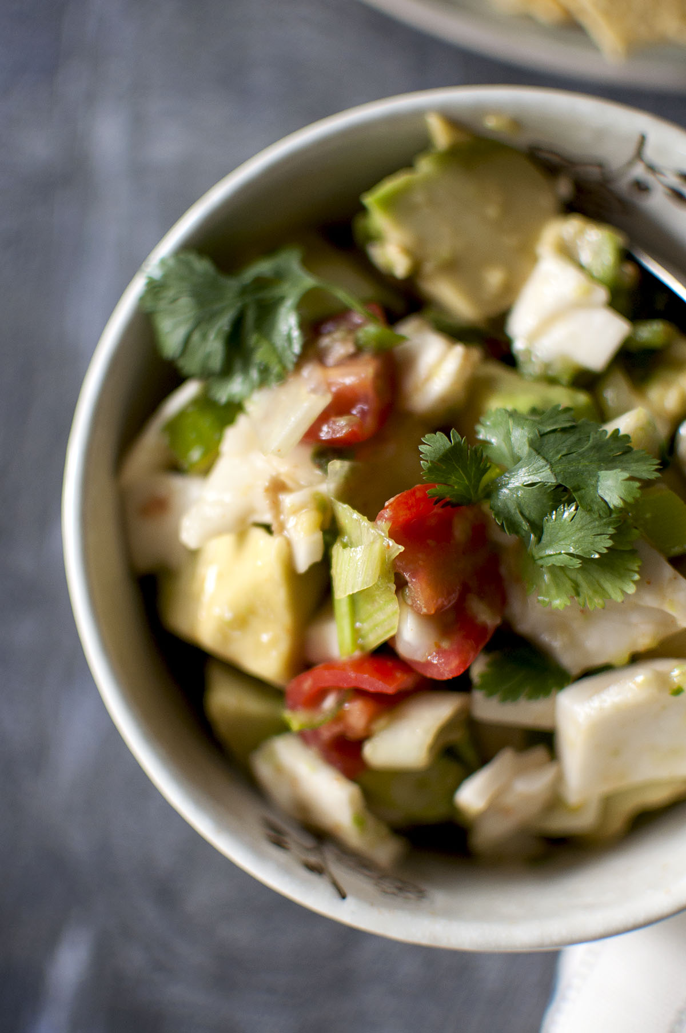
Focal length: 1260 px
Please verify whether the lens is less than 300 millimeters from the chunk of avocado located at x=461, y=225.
Yes

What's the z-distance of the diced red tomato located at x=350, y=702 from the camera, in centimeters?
Approx. 19.3 centimeters

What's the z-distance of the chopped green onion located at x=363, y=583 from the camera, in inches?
Approx. 7.0 inches

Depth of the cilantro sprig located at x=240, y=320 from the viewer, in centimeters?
Approx. 19.9 centimeters

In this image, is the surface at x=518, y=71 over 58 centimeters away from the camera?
No

